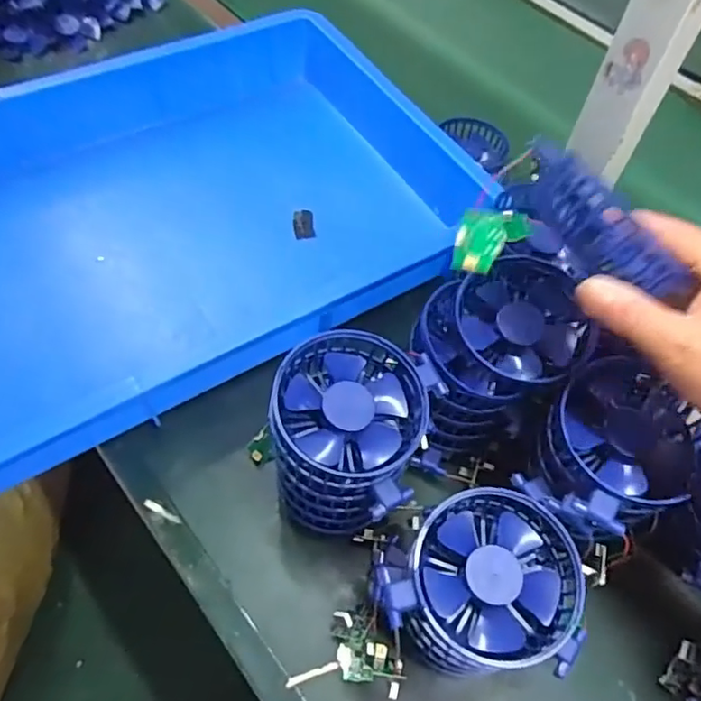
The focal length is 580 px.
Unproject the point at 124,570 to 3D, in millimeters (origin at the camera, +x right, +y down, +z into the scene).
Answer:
(-409, 400, 1047)

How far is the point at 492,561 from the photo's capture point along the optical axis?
31.8 centimetres

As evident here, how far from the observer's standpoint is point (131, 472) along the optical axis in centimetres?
47.2

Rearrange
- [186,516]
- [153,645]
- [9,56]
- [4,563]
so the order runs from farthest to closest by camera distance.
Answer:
[153,645], [4,563], [9,56], [186,516]

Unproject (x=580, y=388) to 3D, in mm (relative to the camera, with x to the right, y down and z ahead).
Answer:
(143, 24, 357)

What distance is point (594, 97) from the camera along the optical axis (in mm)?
414

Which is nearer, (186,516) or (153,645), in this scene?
(186,516)

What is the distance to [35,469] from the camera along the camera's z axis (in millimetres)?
426

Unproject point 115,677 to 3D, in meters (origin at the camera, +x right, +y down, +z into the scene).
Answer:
(-0.414, 0.576, 1.017)

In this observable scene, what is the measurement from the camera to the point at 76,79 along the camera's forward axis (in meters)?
0.593

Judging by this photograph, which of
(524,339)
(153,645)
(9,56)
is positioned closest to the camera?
(524,339)

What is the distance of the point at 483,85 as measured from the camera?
2.440 ft

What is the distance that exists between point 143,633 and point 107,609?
0.267 feet

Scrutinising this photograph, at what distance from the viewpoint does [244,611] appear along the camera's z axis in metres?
0.409

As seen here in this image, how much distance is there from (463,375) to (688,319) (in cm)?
14.1

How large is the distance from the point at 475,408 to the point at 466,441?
2.21 inches

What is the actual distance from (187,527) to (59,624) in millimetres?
746

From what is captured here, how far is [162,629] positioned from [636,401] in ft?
3.335

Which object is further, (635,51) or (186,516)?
(186,516)

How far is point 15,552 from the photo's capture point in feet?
2.991

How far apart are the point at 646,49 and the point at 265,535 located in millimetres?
427

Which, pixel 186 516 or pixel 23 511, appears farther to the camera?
pixel 23 511

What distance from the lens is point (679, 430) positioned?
13.67 inches
